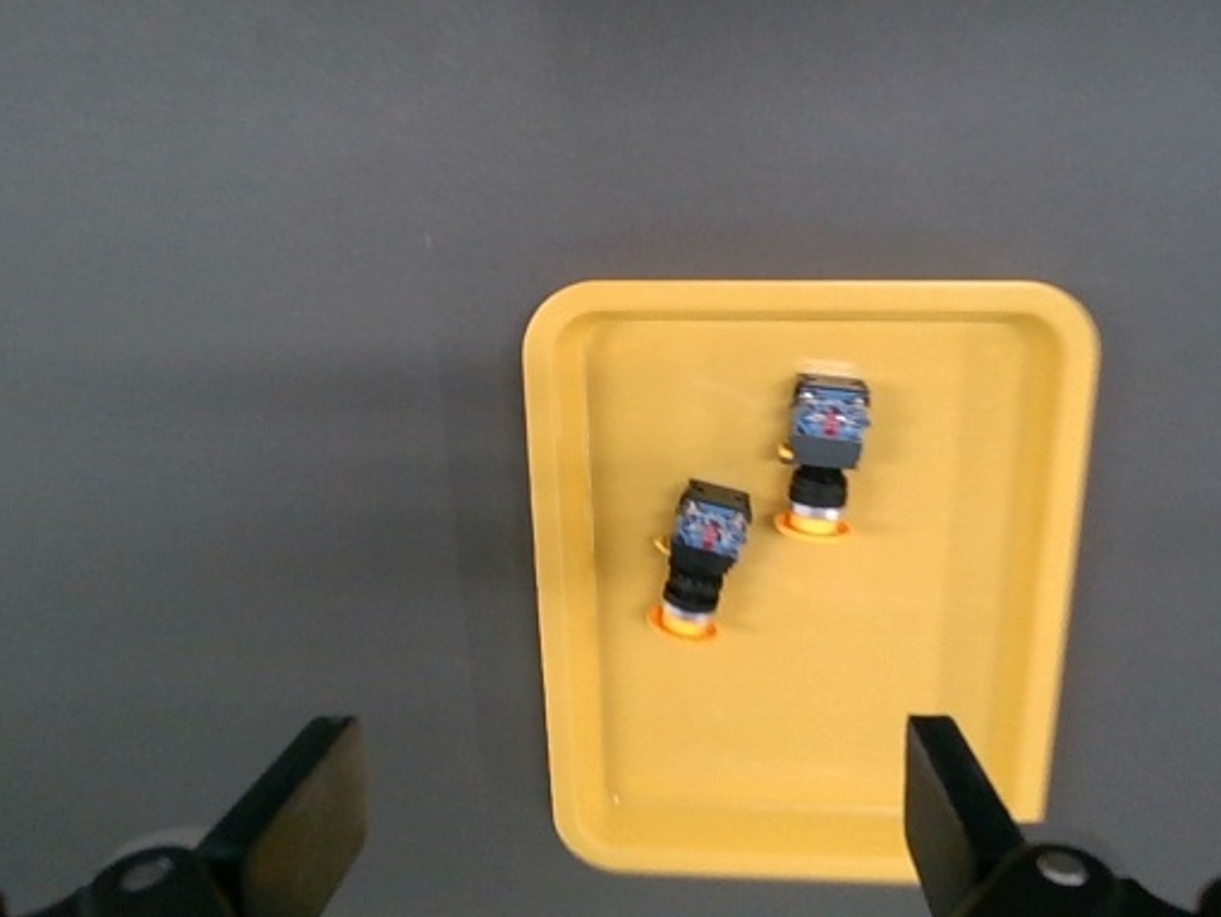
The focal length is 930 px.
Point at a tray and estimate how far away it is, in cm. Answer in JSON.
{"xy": [743, 752], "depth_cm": 52.4}
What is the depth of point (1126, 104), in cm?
41.3
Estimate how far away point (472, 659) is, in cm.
52.1
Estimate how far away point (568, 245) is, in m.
0.45
